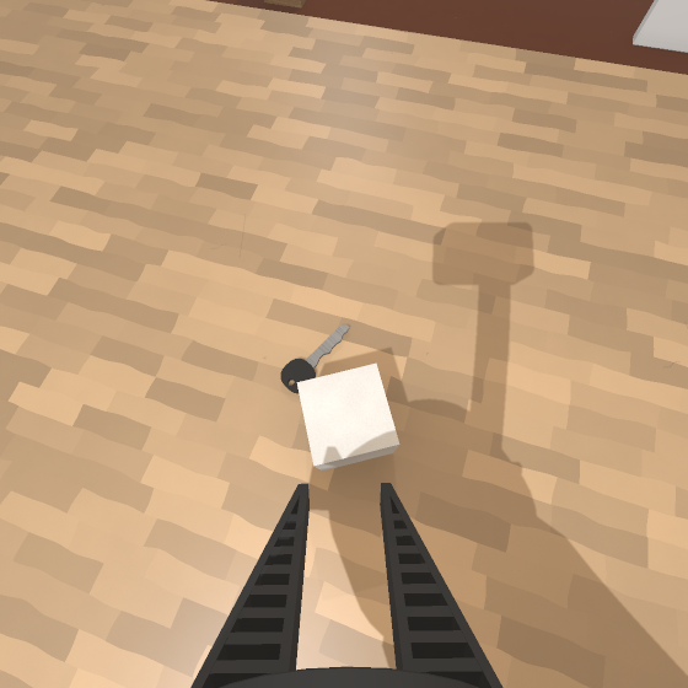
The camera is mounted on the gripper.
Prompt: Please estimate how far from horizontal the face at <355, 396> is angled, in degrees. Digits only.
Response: 0

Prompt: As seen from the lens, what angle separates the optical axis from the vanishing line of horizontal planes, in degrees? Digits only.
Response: 69

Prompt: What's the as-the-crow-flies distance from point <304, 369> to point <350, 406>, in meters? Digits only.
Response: 0.05

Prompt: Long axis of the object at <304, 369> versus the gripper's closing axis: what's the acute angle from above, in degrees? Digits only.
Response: 46

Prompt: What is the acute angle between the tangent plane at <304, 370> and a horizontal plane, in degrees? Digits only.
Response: 1

